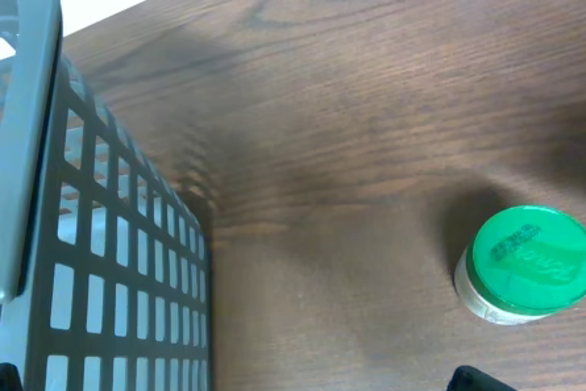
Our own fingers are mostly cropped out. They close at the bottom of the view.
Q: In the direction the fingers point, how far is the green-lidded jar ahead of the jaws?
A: approximately 14.6 cm
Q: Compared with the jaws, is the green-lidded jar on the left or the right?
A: right
